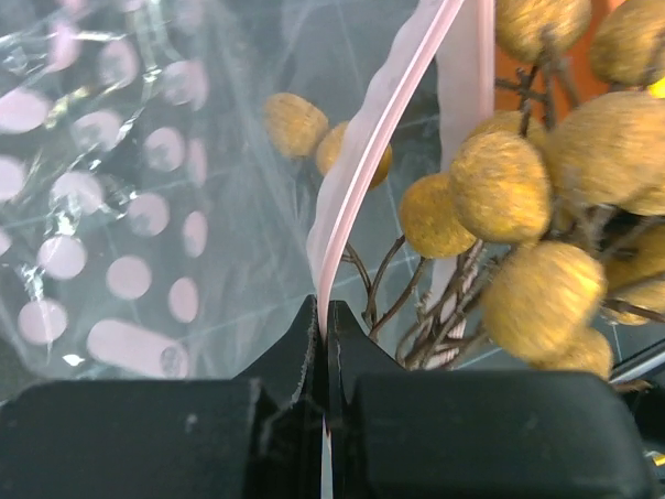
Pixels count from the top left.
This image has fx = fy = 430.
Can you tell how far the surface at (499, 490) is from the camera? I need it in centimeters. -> 3
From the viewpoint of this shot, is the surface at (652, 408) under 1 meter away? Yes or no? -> yes
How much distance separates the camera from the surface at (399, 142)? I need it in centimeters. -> 33
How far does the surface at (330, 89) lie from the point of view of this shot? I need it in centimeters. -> 34
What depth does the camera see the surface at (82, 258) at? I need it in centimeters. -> 28
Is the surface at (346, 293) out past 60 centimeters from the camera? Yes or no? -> no
